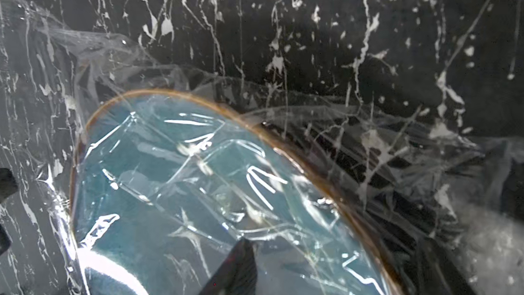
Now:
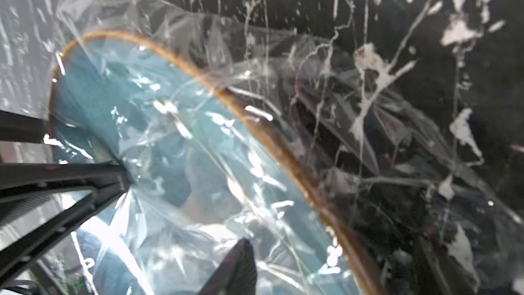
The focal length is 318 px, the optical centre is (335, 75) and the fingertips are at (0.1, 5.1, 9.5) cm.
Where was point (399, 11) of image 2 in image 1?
[398, 109]
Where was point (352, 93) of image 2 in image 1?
[358, 165]
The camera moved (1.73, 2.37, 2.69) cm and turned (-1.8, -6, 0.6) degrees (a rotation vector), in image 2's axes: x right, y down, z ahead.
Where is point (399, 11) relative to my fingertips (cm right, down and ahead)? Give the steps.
Same point in image 1: (398, 109)
Lens distortion: small
Corrected for the turn = (398, 109) rotated by (1.8, 6, -0.6) degrees = (434, 99)
Parallax in y = 99 - 11 = 88 px
Pixels from centre = 99 - 75 = 24 px
Depth = (focal length · move down - pixels from centre · move ahead) / parallax = (318 · 2.37 - 24 · 2.69) / 88 = (753.66 - 64.56) / 88 = 689.1 / 88 = 7.8 cm
Right of the camera = (x - centre x) · depth / focal length = (399 - 335) · 7.8 / 318 = 1.6 cm
Down from the camera = (y - centre y) · depth / focal length = (11 - 75) · 7.8 / 318 = -1.6 cm
Offset = (right, down, depth) - fingertips = (1.6, -1.6, 7.8) - (0.1, 5.1, 9.5) = (1.5, -6.7, -1.7) cm
Between the fingers? no
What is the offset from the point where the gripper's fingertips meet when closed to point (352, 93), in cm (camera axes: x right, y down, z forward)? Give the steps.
Same point in image 1: (358, 165)
Lens distortion: small, but non-square pixels can throw off triangulation
Depth by eye ≈ 9.7 cm
Right of the camera = (x - centre x) · depth / focal length = (352 - 335) · 9.7 / 318 = 0.5 cm
Down from the camera = (y - centre y) · depth / focal length = (93 - 75) · 9.7 / 318 = 0.5 cm
Offset = (right, down, depth) - fingertips = (0.5, 0.5, 9.7) - (0.1, 5.1, 9.5) = (0.4, -4.6, 0.2) cm
Between the fingers? no
